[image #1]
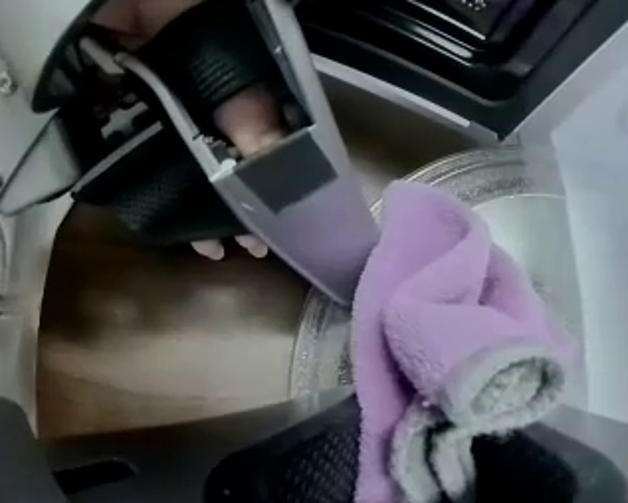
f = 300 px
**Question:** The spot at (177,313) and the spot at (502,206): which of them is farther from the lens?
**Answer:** spot at (177,313)

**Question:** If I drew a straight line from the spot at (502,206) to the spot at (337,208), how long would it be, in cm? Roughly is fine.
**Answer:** 10

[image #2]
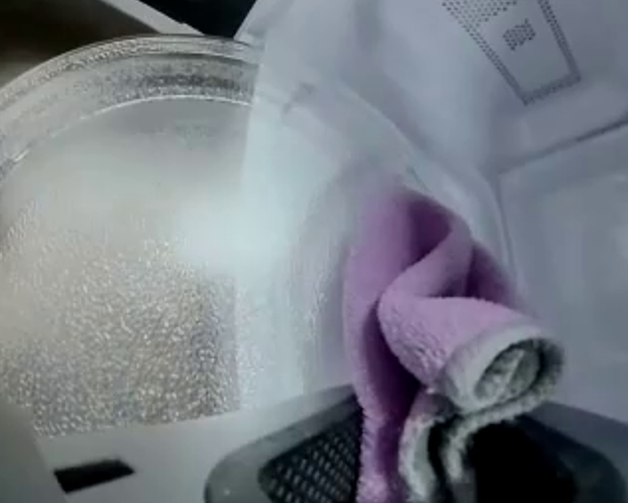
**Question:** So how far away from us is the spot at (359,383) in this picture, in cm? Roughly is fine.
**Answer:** 9

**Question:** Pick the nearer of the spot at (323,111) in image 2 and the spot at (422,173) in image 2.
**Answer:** spot at (323,111) in image 2

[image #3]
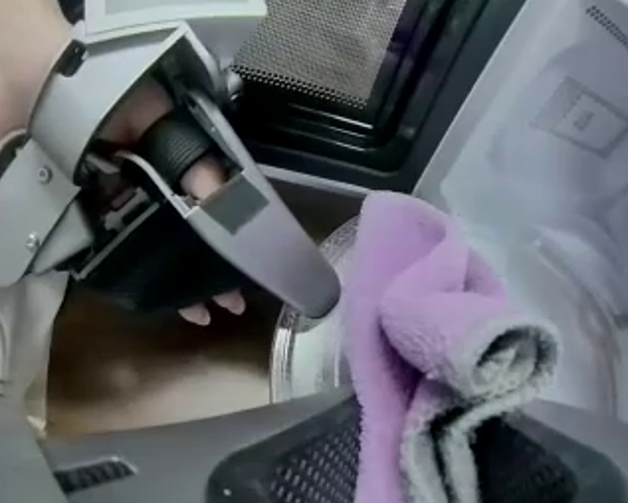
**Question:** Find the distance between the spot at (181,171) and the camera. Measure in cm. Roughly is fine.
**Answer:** 11

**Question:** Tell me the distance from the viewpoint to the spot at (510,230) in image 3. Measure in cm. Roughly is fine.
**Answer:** 21

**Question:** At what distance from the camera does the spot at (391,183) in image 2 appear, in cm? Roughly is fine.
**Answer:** 17

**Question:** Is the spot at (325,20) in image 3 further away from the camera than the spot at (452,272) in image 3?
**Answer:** Yes

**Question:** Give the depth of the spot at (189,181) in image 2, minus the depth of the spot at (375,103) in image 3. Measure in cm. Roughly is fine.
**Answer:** -9

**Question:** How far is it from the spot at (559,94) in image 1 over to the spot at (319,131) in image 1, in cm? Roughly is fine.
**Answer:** 16

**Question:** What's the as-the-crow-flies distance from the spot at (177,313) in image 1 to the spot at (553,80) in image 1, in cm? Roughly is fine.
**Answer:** 24

